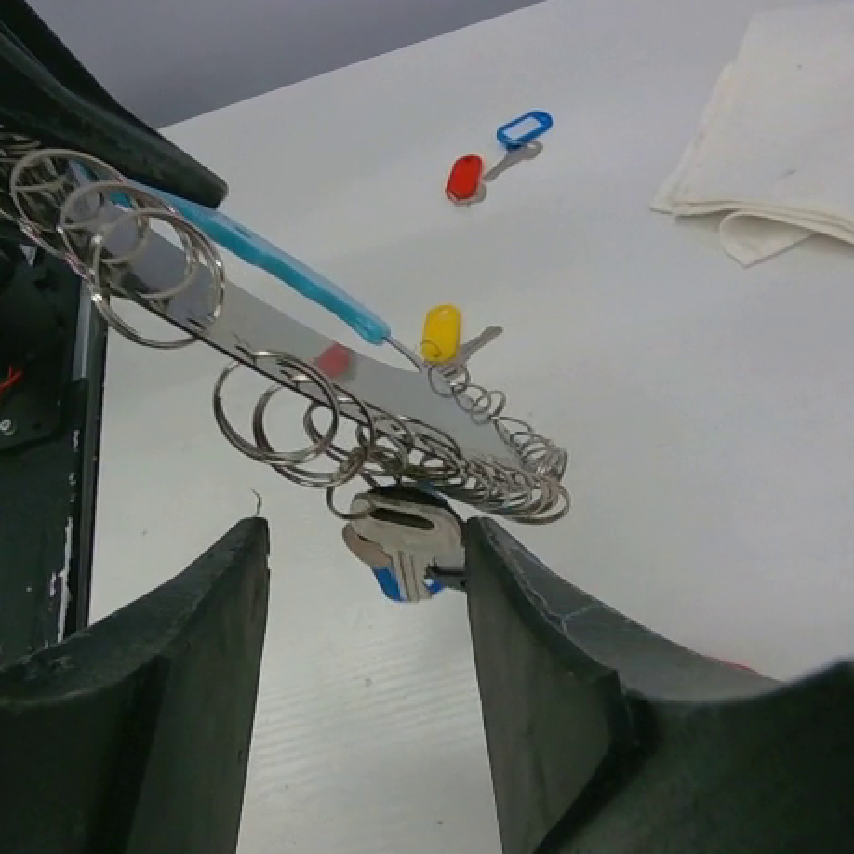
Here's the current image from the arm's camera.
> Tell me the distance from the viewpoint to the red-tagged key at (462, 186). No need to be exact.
52 centimeters
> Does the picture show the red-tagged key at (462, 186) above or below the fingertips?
Above
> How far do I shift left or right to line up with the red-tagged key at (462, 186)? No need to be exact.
Right 6 centimeters
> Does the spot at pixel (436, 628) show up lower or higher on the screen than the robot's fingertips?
Lower
